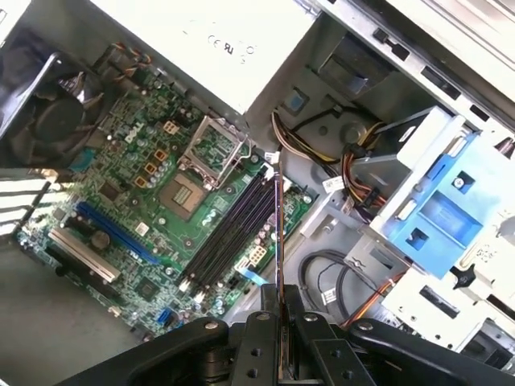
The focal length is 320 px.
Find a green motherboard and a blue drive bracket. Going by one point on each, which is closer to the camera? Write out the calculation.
Green motherboard: at (138, 213), depth: about 35.3 cm
Blue drive bracket: at (455, 201), depth: about 18.9 cm
Comparison: 18.9 < 35.3
Answer: blue drive bracket
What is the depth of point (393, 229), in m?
0.199
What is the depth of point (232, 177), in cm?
34.7
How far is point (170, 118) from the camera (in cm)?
34.4
